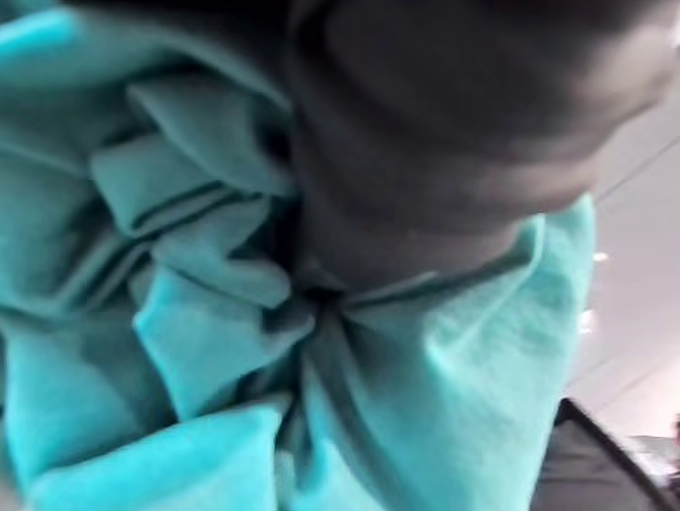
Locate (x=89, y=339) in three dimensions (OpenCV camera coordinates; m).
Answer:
(-0.050, 0.017, 0.080)

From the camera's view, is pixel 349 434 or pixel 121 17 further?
pixel 349 434

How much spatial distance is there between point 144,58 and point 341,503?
0.291 ft

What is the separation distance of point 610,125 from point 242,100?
5.8 centimetres

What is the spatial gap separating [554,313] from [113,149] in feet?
0.305

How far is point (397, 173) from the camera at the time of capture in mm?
66

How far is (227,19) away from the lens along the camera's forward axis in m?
0.065

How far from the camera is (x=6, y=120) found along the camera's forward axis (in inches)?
2.82

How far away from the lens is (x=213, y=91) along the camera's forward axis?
7.2cm

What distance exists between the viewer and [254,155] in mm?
73

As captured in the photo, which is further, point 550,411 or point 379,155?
point 550,411

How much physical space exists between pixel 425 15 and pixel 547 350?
7.0 centimetres

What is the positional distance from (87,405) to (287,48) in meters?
0.076

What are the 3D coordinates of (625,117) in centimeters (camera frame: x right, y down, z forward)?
(4.2, -2.0, 6.4)

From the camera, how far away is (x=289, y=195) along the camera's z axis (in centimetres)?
7.7

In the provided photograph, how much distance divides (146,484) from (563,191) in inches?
3.59

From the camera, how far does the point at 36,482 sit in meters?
0.077

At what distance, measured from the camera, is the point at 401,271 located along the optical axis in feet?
0.260

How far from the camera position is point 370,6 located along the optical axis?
5.4 centimetres

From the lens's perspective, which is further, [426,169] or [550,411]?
[550,411]

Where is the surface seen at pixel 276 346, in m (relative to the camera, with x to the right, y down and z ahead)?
(-0.012, 0.018, 0.081)
